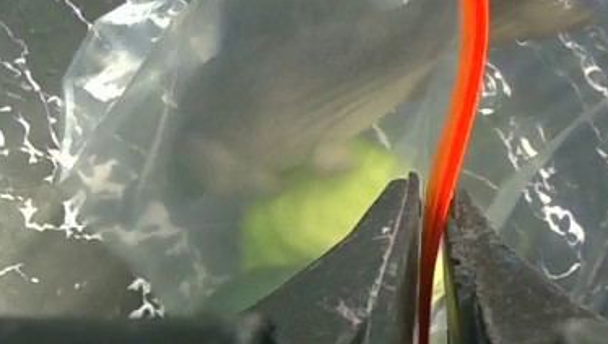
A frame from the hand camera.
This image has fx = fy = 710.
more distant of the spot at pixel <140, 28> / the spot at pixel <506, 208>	The spot at pixel <506, 208>.
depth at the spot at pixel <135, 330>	1.5 inches.
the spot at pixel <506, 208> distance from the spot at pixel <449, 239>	15.9 inches.
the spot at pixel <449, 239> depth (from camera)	4.2 inches.
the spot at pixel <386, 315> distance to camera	3.7 inches.
